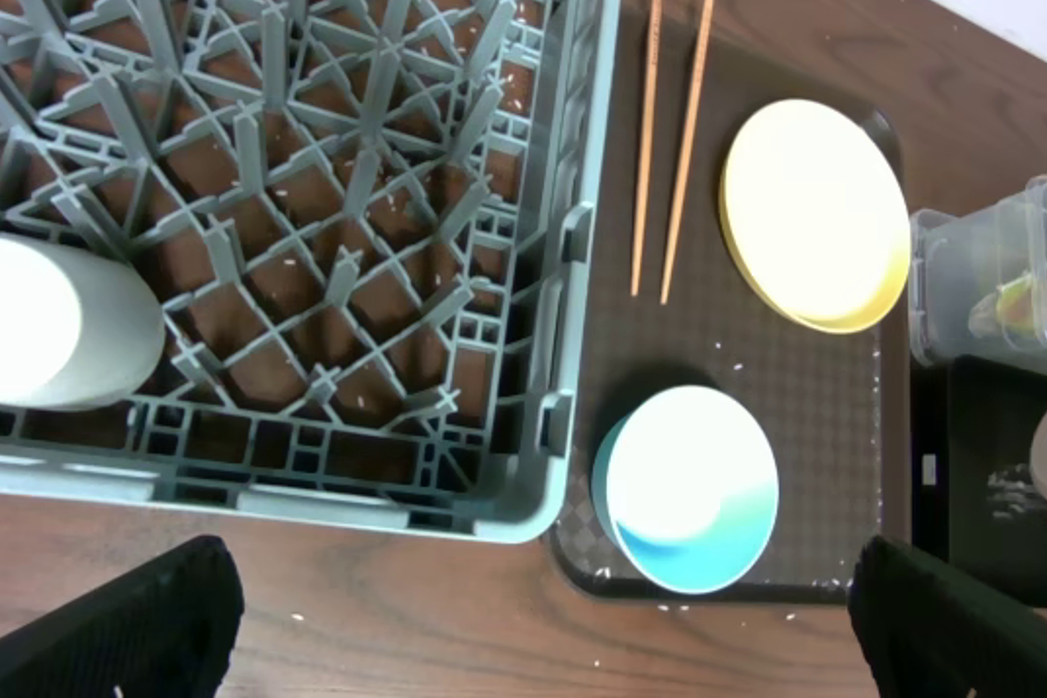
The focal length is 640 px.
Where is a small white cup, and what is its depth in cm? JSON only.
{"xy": [34, 317], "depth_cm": 22.3}
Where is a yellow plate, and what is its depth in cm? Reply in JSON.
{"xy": [813, 206], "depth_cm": 50.0}
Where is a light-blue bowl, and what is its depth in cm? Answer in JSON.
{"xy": [695, 567], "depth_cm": 38.8}
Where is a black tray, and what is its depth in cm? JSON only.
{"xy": [817, 382], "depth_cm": 47.9}
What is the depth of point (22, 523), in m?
0.293
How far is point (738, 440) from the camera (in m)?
0.402
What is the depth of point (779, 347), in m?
0.471
